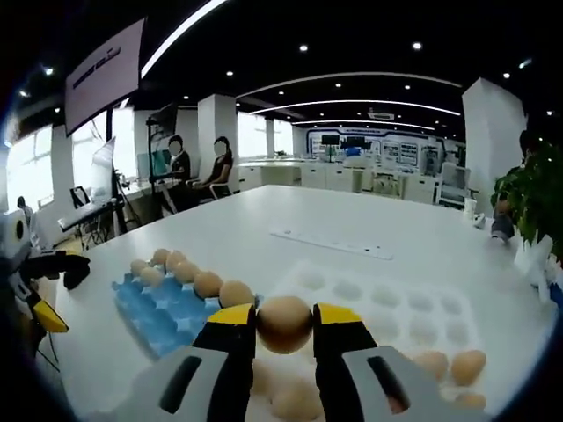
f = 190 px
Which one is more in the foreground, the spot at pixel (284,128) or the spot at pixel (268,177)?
The spot at pixel (268,177).
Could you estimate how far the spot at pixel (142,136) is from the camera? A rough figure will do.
3.2 meters.
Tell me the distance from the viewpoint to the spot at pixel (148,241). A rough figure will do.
0.4 meters.
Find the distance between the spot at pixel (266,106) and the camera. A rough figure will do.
5.4 meters.
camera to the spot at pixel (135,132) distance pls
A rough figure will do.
3.0 meters.
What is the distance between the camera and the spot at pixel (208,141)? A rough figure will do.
4.0 meters.
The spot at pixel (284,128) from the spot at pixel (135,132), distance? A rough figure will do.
4.9 meters.
